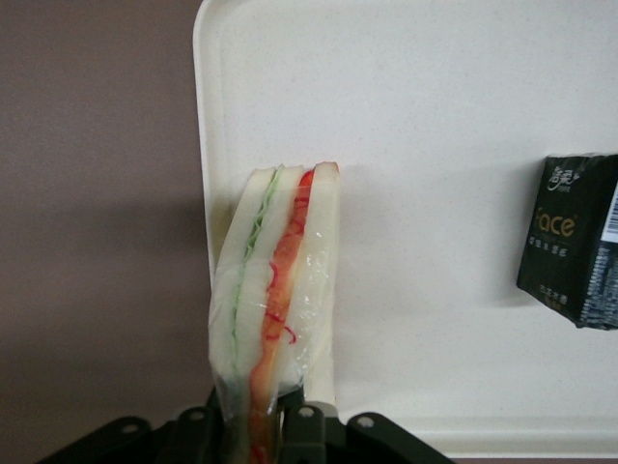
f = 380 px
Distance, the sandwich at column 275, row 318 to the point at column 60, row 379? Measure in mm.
approx 183 mm
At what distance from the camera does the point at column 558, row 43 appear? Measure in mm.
That's 188 mm.
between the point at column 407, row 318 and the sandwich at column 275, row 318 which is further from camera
the point at column 407, row 318
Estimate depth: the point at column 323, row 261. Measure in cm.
Around 16 cm.
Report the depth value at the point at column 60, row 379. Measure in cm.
Somewhere near 24 cm.
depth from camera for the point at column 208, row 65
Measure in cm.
Looks like 19 cm.
